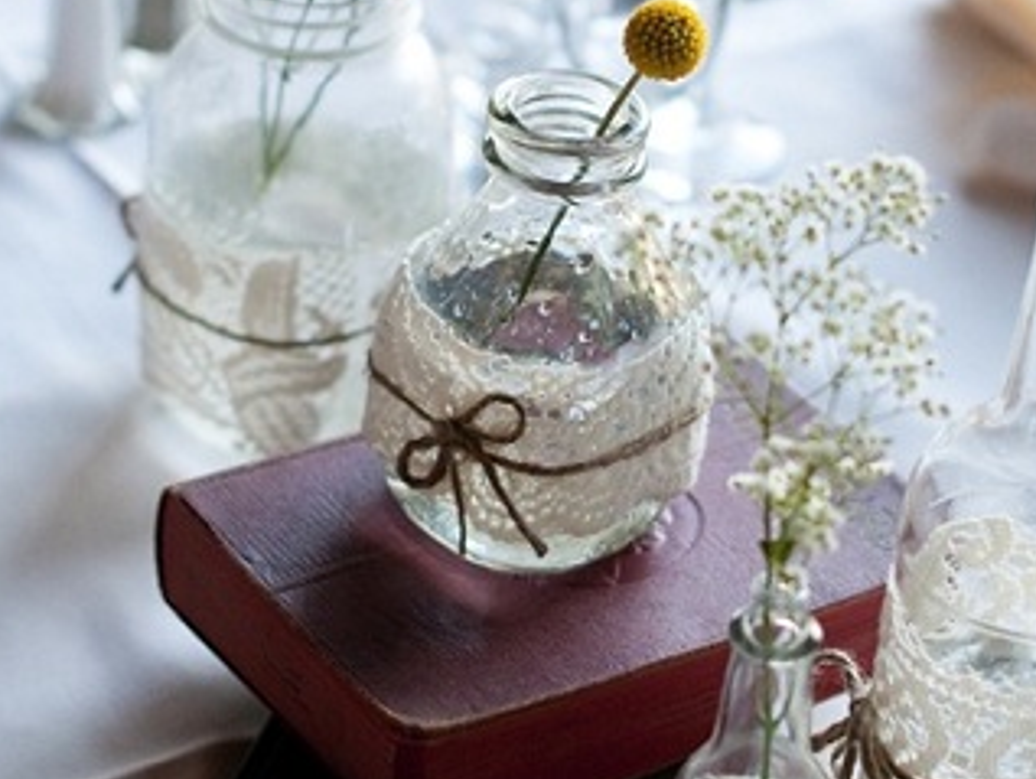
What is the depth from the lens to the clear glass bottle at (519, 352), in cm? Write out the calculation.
Edges: (550, 71), (550, 573)
Physical size parallel to the image plane ≈ 17.3 cm
Apparent size = 573 − 71 = 502 px
Focal length ≈ 2980 px
Distance = focal length × physical size ÷ apparent size = 2980 × 17.3 ÷ 502 = 102.7 cm
